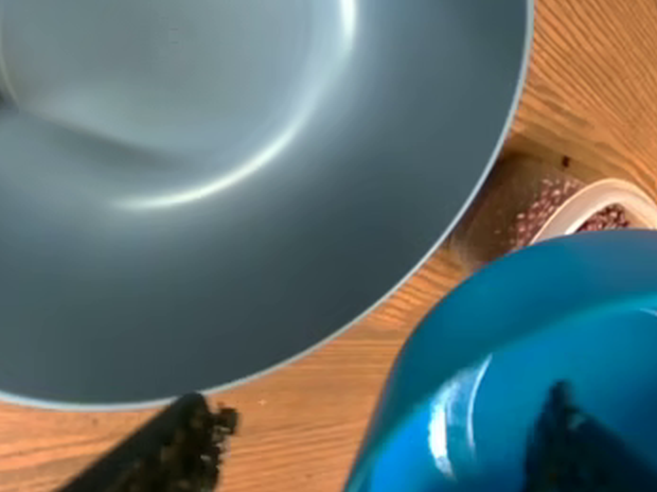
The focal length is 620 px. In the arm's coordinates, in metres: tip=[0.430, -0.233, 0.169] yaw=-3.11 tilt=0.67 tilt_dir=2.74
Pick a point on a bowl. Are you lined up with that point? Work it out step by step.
Bowl: at (148, 82)
Spot straight below the gripper: (112, 75)
Error right in the image ≈ 0.009 m
Error up in the image ≈ -0.004 m
Image right, in the arm's axes = (cos(yaw), sin(yaw)) = (cos(-3.11), sin(-3.11)) = (-1.000, -0.032)
Image up, in the arm's axes = (-sin(yaw), cos(yaw)) = (0.032, -1.000)
Move = error right * image right + error up * image up = 0.009 * (-1.000, -0.032) + (-0.004) * (0.032, -1.000) = (-0.009, 0.004) m
New position = tip + move = (0.430, -0.233) + (-0.009, 0.004) = (0.421, -0.229) m
Length of the move = sqrt((-0.009)^2 + 0.004^2) = 0.010 m
Lined up (within 0.02 m)? 0.010 < 0.02, so yes
